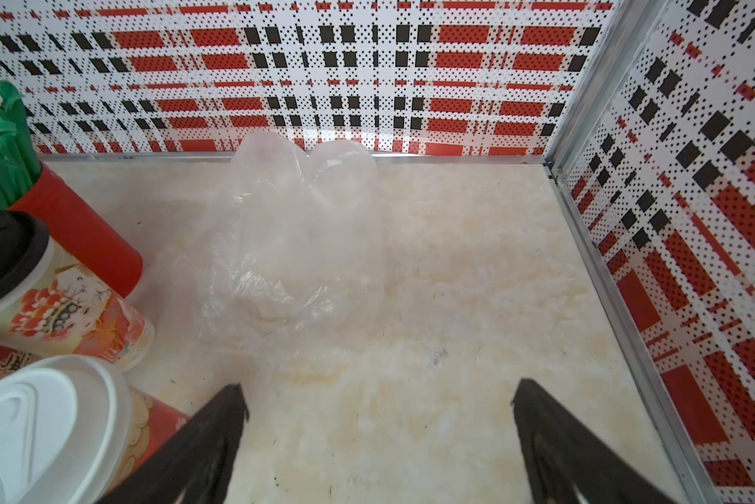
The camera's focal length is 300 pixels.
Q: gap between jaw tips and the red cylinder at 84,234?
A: Approx. 39.6 centimeters
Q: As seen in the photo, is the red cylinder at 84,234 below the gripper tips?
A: No
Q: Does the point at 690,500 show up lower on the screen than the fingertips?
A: Yes
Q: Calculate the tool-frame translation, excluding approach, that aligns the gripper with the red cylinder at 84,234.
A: 31.9 centimeters left / 5.8 centimeters down
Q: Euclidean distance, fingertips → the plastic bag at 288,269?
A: Approx. 32.9 centimeters
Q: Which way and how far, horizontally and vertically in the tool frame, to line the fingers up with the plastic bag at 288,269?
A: 11.7 centimeters left / 13.1 centimeters down
